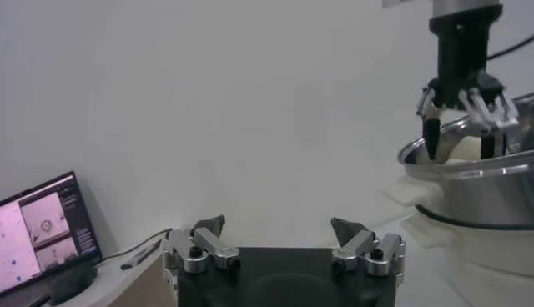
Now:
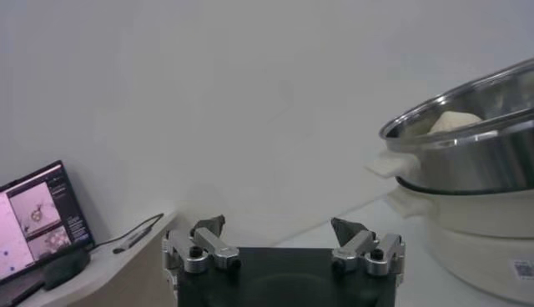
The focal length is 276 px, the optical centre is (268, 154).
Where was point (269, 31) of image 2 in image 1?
[285, 50]
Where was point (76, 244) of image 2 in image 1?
[83, 256]
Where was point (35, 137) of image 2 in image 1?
[50, 147]
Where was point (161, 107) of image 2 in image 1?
[174, 121]
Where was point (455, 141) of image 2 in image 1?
[481, 172]
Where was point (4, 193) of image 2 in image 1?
[16, 202]
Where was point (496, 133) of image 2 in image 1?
[526, 167]
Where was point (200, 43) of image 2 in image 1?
[216, 60]
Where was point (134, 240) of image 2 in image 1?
[143, 257]
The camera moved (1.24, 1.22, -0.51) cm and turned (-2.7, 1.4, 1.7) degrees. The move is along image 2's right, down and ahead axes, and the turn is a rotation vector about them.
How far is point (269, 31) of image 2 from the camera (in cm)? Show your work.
Match in image 1: (285, 50)
Lens distortion: small
Without the rotation = (285, 50) rotated by (2.7, -1.4, -1.7) degrees = (275, 35)
Parallax in x = 275 - 269 = 6 px, too small to triangulate
Depth by eye ≈ 68.2 cm
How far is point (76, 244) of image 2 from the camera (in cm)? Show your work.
Match in image 1: (83, 256)
Lens distortion: small
Without the rotation = (83, 256) rotated by (2.7, -1.4, -1.7) degrees = (79, 249)
Parallax in y = 249 - 244 = 5 px, too small to triangulate
Depth by eye ≈ 76.1 cm
